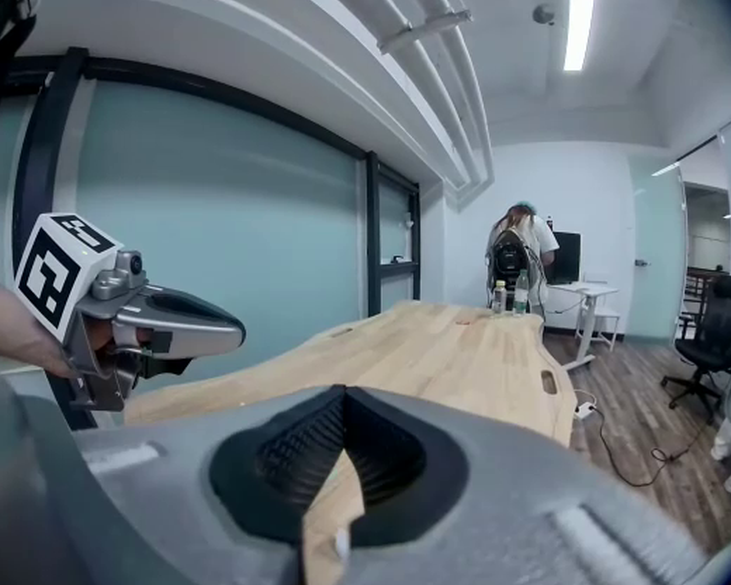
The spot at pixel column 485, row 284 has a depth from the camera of 9 ft.
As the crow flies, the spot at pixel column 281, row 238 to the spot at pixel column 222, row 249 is 1 ft.
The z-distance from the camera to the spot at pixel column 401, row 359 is 2 ft.
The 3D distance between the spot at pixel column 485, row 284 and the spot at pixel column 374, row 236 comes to 7 ft.
